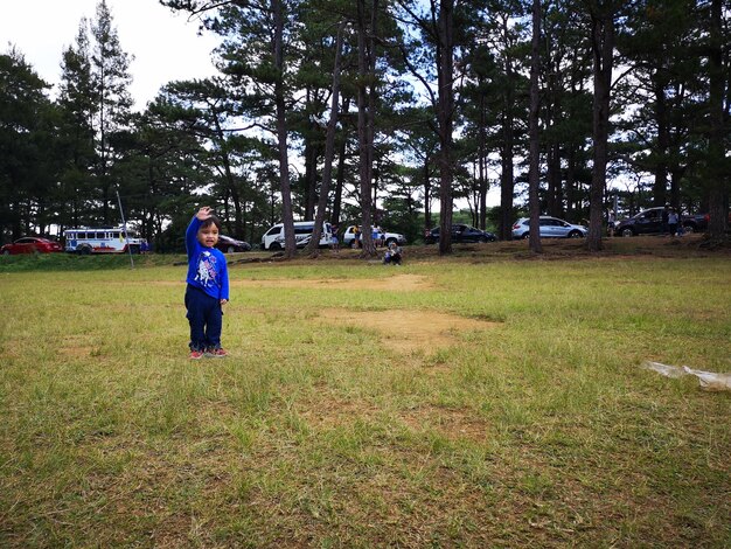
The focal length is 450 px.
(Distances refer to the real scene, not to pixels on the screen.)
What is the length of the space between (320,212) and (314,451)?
68.5 ft

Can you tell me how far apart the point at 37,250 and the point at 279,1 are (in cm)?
2474

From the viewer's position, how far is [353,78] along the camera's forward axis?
61.2 feet

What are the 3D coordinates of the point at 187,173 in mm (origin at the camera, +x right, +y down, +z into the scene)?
(-15842, -8986, 40031)

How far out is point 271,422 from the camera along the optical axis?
2.92 metres

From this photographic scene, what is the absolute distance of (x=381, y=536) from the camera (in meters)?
1.83

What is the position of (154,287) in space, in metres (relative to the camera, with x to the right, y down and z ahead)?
(-5.95, 0.38, 12.71)

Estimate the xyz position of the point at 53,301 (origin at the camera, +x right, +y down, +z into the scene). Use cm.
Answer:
(-657, 58, 946)

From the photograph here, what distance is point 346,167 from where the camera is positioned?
43625mm

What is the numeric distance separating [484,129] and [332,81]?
17253mm

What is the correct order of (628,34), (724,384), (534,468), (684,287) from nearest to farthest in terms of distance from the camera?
(534,468) → (724,384) → (684,287) → (628,34)

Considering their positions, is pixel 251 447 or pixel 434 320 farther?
pixel 434 320

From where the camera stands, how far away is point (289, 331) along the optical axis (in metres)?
5.91

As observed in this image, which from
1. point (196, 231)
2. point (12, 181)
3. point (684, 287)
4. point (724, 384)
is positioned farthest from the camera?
point (12, 181)

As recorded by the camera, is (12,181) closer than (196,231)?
No

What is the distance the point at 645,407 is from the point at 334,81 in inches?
809

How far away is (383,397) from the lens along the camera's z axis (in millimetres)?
3312

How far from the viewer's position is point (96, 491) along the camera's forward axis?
215cm

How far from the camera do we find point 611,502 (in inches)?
80.1

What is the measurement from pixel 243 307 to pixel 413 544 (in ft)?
23.3

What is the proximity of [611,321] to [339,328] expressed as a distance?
371cm

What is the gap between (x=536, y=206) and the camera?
1903 cm

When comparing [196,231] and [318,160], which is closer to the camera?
[196,231]
